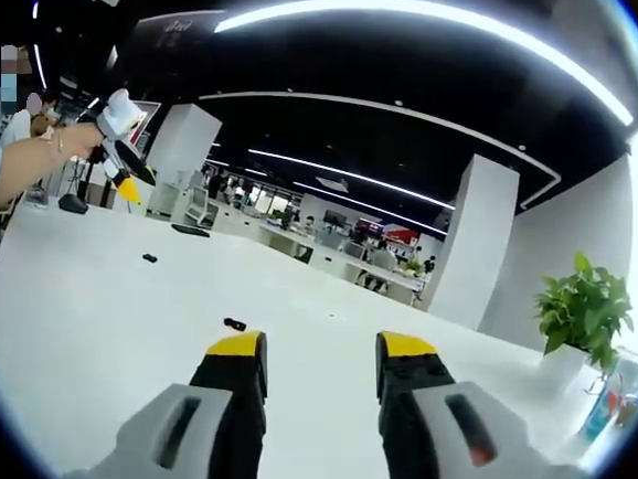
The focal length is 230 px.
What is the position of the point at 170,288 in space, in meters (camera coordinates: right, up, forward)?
(-0.234, -0.078, 0.307)

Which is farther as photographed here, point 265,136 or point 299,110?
point 265,136

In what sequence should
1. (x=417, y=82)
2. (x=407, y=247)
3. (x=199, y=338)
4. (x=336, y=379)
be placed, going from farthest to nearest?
(x=407, y=247) → (x=417, y=82) → (x=336, y=379) → (x=199, y=338)

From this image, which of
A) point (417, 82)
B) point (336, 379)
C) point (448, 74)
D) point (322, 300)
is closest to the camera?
point (336, 379)

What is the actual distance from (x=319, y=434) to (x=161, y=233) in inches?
25.49

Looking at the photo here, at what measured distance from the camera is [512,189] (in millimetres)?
2011

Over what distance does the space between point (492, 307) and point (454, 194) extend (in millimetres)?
2125

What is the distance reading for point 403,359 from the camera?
7.7 centimetres

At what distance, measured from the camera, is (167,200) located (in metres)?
3.761

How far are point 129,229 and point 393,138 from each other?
3.347 meters

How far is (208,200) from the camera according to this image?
322.3 cm

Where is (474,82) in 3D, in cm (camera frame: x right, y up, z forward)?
(139.7, 141.8, 137.9)

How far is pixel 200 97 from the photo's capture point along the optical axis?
3.549 m

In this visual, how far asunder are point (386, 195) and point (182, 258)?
4.127 meters

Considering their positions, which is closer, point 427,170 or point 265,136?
point 427,170

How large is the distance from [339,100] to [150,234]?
9.523 ft

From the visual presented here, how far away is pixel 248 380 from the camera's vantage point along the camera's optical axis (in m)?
0.064

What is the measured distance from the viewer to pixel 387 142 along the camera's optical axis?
3206 mm

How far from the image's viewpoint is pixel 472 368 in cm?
38.5

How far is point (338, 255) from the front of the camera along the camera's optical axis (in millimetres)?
2663

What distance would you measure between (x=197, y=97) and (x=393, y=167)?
4.126 m

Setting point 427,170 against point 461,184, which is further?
point 427,170

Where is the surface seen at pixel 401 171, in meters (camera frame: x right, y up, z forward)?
(1.476, 1.219, 3.869)
